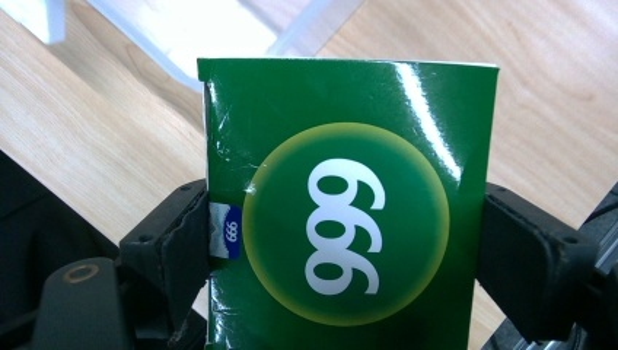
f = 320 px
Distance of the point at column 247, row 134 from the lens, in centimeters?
8.2 cm
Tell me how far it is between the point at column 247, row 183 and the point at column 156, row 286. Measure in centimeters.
3.2 cm
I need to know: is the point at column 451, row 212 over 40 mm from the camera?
Yes
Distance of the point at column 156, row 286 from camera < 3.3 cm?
No
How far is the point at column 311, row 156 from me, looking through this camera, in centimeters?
8.2 cm
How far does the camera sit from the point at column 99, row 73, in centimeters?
26.0 cm
